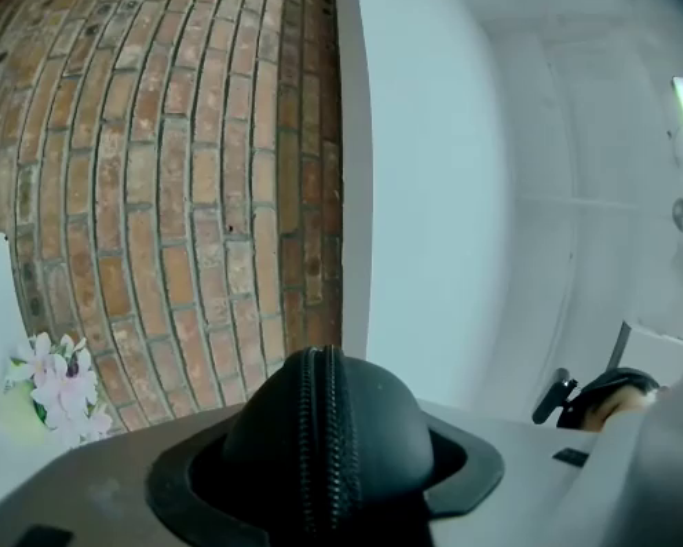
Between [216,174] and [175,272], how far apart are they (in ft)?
0.652

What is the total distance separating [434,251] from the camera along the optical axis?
0.576 metres

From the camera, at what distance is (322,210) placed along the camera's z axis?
50.0 centimetres

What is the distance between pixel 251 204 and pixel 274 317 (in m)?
0.250

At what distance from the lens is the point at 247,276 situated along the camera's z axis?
402 millimetres

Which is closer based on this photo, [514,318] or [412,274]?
[412,274]

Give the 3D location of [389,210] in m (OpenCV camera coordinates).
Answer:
(0.100, -0.134, 0.435)

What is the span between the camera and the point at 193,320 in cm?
33.9

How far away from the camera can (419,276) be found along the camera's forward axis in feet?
1.771

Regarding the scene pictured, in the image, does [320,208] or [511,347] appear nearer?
[320,208]

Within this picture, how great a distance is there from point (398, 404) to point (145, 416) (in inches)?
20.67

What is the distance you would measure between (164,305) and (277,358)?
28.1 cm

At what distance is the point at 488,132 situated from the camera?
85.6 cm

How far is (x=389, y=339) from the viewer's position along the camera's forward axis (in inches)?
19.59

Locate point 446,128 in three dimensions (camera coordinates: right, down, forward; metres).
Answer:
(0.335, -0.462, 0.572)

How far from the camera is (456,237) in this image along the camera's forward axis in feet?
2.182

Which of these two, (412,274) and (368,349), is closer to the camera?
(368,349)
